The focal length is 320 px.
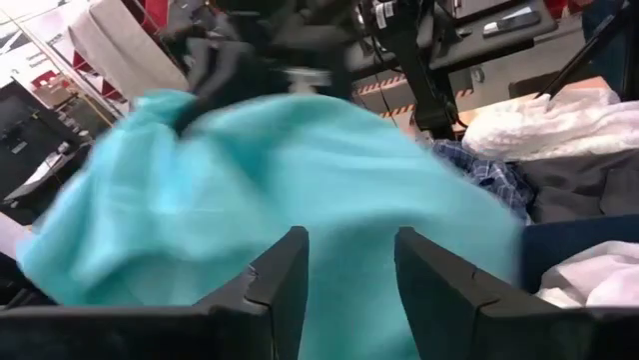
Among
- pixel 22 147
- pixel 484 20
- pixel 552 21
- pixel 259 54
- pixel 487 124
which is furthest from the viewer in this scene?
pixel 22 147

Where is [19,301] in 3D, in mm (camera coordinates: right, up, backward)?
(-1874, -731, -1985)

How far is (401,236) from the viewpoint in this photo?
0.10 m

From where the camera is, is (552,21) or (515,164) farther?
(552,21)

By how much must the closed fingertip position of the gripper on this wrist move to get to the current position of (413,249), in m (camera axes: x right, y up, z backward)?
(0.014, 0.002, 0.024)

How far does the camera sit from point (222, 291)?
62mm

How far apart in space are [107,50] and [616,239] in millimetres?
3594

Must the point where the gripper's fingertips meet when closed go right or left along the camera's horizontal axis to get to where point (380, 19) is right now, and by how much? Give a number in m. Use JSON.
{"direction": "right", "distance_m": 0.087}

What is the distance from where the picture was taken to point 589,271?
38.2cm

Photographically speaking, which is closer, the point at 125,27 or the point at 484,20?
the point at 484,20

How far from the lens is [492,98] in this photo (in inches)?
90.83

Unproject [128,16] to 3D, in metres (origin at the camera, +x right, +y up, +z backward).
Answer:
(-1.594, 1.367, -2.629)

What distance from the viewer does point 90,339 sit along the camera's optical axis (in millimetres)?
34

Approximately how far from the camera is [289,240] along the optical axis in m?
0.09

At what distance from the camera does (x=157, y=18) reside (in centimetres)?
275.9

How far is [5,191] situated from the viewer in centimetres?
251.6

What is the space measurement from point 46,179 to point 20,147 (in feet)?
0.98

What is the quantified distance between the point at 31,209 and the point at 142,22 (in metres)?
1.84

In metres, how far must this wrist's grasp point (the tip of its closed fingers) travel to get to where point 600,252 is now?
0.45

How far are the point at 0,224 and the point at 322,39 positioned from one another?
1493mm

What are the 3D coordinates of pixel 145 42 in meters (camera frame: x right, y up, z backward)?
(-1.523, 1.208, -2.757)

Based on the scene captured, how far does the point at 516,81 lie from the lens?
2.31 meters

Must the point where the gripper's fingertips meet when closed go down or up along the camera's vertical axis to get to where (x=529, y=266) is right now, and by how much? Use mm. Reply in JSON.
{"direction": "down", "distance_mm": 99}

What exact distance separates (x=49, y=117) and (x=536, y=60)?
3899mm

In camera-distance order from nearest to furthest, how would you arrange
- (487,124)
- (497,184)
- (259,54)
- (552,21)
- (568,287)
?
(259,54)
(568,287)
(497,184)
(487,124)
(552,21)

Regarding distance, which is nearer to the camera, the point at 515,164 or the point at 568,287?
the point at 568,287

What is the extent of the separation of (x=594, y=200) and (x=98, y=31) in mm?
3522
